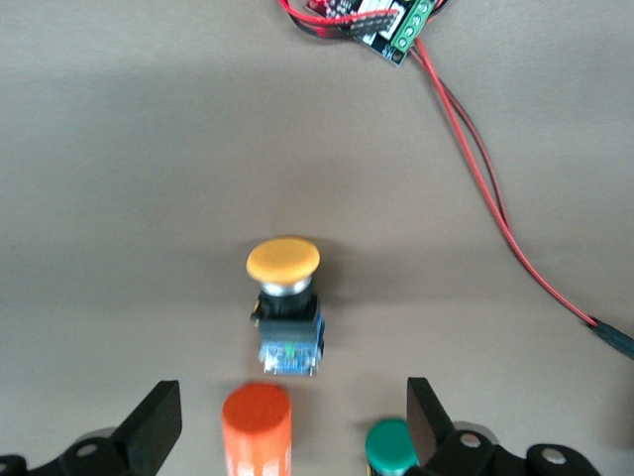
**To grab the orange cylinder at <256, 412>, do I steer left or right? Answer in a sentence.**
In the photo, the orange cylinder at <256, 412> is found to the left of the gripper.

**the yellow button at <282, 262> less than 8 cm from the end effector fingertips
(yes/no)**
Yes

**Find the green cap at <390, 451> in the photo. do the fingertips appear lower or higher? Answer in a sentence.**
The fingertips are higher in the photo.

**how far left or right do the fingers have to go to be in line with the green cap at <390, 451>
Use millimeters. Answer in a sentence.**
The TCP must translate sideways to align with the green cap at <390, 451>, by 58 mm to the right.

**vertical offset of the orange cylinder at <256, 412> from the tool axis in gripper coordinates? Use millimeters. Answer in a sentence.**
In the gripper's own frame, the vertical correction needed to align with the orange cylinder at <256, 412> is 58 mm down.

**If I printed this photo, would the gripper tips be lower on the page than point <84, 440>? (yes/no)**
No.

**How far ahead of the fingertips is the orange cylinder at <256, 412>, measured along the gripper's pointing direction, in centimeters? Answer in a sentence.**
The gripper's remaining advance to be level with the orange cylinder at <256, 412> is 8.5 cm.

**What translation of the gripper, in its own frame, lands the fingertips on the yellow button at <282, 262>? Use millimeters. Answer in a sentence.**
The fingertips will meet the yellow button at <282, 262> after a gripper-frame move of 9 mm to the left, 48 mm up and 44 mm forward.

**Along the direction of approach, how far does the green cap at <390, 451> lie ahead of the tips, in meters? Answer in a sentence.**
The approach-axis offset between the TCP and the green cap at <390, 451> is 0.089 m.

